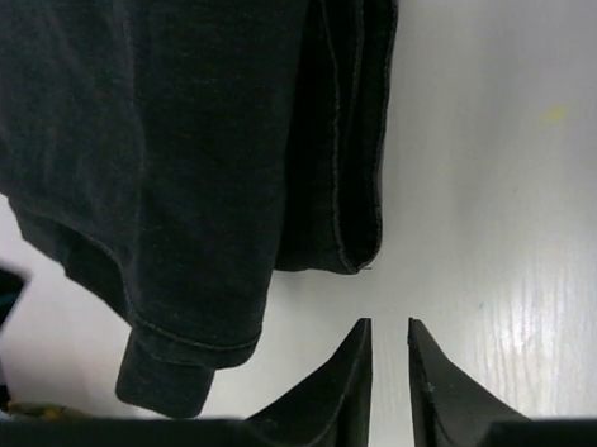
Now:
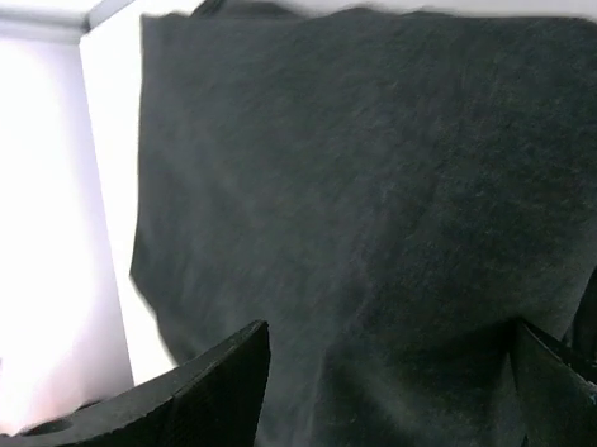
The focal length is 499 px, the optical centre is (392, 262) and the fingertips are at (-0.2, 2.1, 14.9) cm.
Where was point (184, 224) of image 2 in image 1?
[40, 114]
